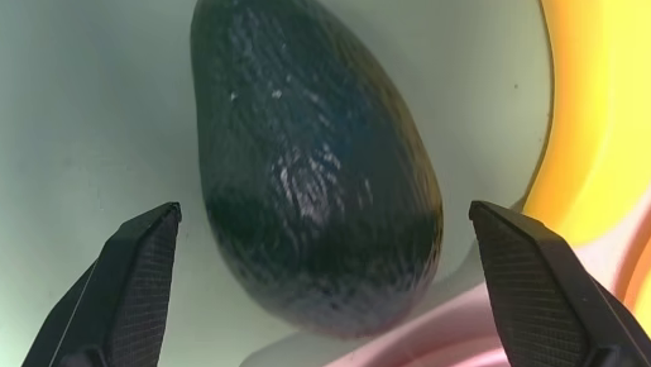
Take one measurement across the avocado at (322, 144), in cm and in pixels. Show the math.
Actual size ~ 5.4 cm
Endpoints: (203, 192), (408, 110)
Size in pixels = sqrt((408 - 203)**2 + (192 - 110)**2) = 221 px
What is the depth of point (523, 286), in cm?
9.9
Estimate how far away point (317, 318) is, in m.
0.120
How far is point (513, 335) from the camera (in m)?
0.101
